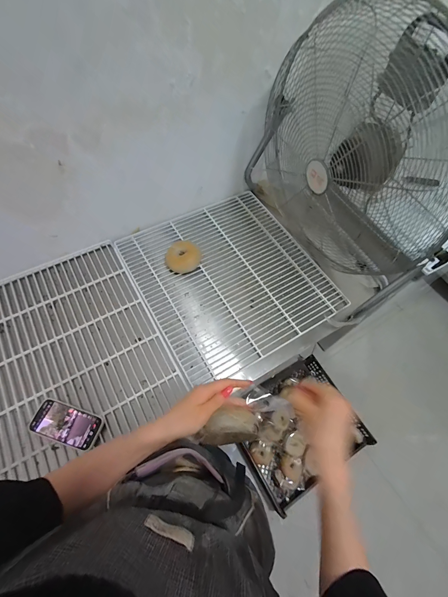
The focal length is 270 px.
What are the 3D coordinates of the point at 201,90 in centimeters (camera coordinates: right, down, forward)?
(-5.2, -49.3, 64.3)

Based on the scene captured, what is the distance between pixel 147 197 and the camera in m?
0.84

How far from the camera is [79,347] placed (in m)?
0.70

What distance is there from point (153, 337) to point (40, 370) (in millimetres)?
279

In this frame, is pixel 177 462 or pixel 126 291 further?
pixel 126 291

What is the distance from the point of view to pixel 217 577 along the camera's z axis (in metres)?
0.25

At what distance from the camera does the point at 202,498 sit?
1.393 feet

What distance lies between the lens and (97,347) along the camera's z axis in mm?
704

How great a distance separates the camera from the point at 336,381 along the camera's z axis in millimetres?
1623

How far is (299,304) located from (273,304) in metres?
0.08

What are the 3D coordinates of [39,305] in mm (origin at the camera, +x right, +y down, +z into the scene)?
(-506, 20, 736)

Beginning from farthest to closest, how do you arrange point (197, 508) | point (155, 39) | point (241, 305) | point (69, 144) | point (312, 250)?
point (312, 250)
point (241, 305)
point (69, 144)
point (155, 39)
point (197, 508)

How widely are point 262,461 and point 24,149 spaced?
1382mm

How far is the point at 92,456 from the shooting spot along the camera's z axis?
333mm

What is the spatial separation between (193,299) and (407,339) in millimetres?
1629

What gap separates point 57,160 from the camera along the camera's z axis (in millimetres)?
598

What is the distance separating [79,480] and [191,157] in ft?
2.62

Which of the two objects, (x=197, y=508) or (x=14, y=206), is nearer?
(x=197, y=508)

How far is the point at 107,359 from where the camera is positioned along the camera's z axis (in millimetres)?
683

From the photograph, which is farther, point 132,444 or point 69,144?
point 69,144

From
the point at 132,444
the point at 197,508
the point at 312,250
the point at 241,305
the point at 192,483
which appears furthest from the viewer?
the point at 312,250

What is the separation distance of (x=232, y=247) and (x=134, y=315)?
0.37 m

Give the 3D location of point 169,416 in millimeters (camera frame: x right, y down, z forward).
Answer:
(-71, 154, 344)
